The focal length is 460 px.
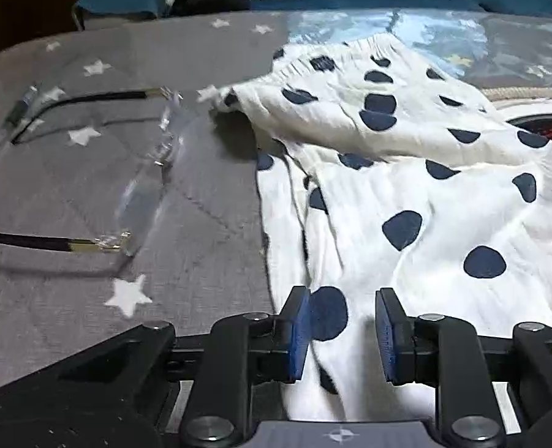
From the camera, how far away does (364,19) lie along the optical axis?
1.380ft

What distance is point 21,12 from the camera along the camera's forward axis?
6.628 feet

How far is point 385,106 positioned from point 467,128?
52 millimetres

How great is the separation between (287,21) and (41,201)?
0.299m

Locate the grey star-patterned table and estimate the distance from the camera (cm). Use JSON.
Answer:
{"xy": [65, 186], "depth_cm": 26.3}

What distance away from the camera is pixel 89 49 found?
421 millimetres

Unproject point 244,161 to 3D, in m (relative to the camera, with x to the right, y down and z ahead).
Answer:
(-0.019, -0.036, 0.265)

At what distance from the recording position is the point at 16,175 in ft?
0.907

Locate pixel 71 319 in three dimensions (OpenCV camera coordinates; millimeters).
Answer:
(-96, 45, 194)

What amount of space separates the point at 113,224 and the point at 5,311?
0.253ft

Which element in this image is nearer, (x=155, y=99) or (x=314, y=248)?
(x=314, y=248)

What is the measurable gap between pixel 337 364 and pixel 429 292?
4.7 cm

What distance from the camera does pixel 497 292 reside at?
0.532 feet

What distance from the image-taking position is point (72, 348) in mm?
183

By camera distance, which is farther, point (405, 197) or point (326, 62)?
point (326, 62)

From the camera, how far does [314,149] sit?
0.242 meters

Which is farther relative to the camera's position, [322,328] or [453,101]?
[453,101]

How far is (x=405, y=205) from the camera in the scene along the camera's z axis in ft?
0.658
